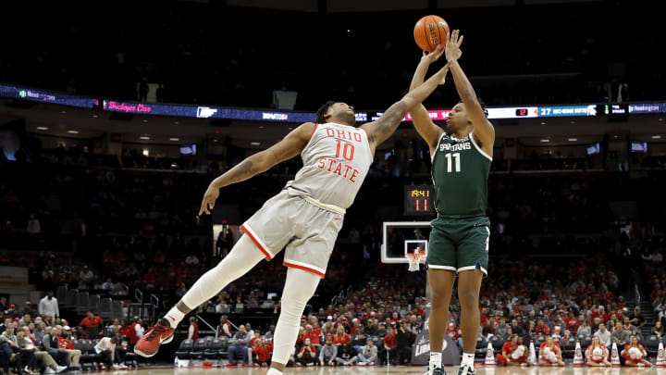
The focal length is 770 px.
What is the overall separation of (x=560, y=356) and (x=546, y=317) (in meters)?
3.31

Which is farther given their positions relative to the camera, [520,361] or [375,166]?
[375,166]

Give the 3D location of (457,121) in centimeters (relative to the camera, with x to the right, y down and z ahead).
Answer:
(106, -56, 654)

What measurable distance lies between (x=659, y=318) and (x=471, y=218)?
18084 millimetres

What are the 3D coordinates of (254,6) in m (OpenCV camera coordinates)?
(-3.82, -8.86, 37.50)

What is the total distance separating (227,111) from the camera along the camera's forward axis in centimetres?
3203

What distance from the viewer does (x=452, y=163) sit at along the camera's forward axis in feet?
21.0

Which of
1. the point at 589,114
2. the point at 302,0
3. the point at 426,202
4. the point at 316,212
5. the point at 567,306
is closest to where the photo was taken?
the point at 316,212

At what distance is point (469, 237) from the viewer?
6242 millimetres

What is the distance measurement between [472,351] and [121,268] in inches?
958

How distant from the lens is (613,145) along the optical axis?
35469 millimetres

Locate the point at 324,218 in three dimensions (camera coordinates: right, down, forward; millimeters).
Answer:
(-63, 224, 5473)

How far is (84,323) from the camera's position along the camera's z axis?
68.7ft

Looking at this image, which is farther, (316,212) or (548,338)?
(548,338)

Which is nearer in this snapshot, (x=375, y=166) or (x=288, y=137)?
(x=288, y=137)

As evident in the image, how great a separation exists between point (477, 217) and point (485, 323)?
15.6 metres

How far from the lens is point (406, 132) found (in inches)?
1374

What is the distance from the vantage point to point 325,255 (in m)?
5.42

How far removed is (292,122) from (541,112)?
1034 cm

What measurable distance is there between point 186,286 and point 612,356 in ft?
49.9

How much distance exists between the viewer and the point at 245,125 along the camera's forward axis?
3488cm

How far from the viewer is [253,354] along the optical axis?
2009 cm

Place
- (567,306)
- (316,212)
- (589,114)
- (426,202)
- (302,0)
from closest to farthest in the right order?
(316,212)
(426,202)
(567,306)
(589,114)
(302,0)
